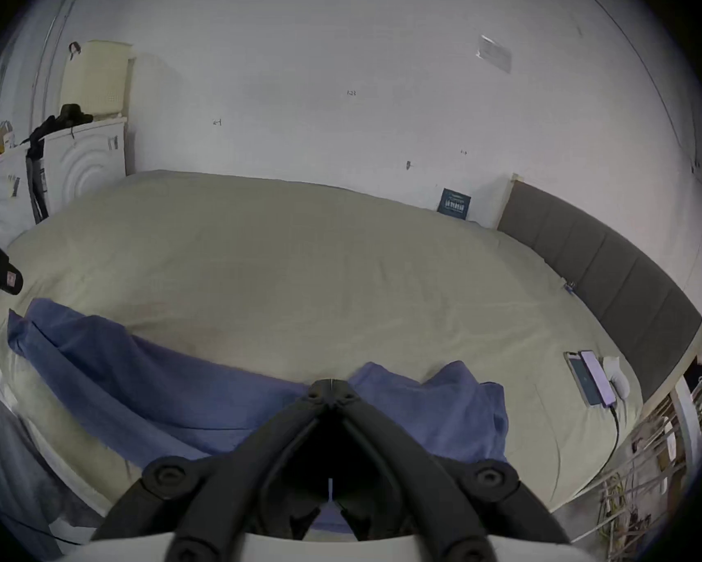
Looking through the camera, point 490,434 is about 6.6 inches away.
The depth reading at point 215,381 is 7.0 inches.
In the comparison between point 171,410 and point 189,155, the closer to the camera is point 171,410.
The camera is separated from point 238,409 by 6.6 inches.
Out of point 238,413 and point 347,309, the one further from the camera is point 347,309.
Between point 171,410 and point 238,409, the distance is 2.5 inches.
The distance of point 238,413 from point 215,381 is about 1.5 inches.
